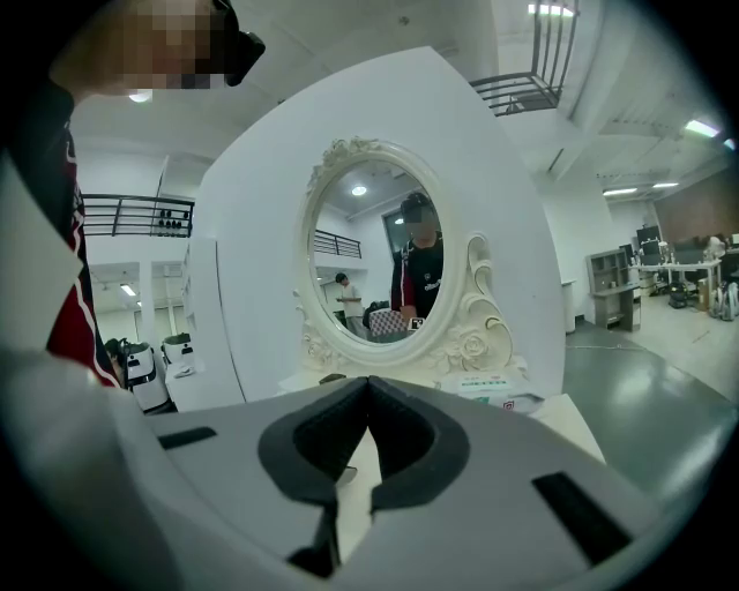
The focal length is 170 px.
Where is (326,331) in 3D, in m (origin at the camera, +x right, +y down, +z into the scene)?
(-0.148, 0.129, 0.571)

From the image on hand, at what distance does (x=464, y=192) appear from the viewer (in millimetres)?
348

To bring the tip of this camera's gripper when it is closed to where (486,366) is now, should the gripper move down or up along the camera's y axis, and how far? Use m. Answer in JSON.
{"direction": "down", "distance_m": 0.108}

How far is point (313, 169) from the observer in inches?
19.97

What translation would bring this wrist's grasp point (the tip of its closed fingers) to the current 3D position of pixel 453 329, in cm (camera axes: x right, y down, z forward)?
(19.5, 2.8, 25.9)

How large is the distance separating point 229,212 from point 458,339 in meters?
1.66

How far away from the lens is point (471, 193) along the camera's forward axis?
1.121ft

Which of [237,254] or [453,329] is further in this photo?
[237,254]

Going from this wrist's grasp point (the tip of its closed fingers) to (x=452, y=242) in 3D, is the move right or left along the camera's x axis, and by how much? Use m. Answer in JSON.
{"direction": "right", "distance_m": 0.185}

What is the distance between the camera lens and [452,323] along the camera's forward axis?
0.36 metres

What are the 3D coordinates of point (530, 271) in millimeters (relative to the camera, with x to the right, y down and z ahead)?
(355, -48, 303)

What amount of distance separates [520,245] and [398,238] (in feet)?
0.99

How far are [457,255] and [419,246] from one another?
113 mm

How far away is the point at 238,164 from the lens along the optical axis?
3.334 ft

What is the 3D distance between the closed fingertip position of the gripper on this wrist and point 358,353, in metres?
0.42

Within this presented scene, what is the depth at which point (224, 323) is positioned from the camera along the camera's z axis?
1.26 meters

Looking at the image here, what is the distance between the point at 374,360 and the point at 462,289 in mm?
300

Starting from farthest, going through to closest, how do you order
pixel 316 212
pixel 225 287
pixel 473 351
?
pixel 225 287, pixel 316 212, pixel 473 351

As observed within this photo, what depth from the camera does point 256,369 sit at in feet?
3.21

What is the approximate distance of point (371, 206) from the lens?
497mm

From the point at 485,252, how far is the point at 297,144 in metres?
0.87

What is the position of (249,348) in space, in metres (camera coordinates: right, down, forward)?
(-0.787, 0.357, 0.983)

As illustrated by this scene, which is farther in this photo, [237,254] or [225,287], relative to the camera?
[225,287]

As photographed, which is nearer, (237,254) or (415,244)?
(415,244)

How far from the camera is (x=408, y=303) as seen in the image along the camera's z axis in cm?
46.2

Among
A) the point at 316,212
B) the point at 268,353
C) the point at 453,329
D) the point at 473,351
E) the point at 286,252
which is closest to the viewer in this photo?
the point at 473,351

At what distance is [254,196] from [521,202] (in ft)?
3.92
